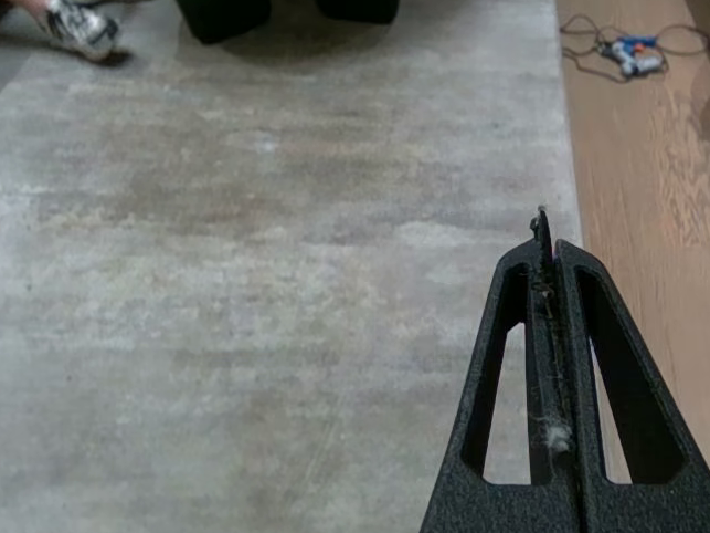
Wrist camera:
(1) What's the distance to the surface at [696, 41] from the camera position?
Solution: About 1.9 meters.
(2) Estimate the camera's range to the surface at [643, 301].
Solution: About 1.3 meters.
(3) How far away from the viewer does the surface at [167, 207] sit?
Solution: About 1.6 meters.
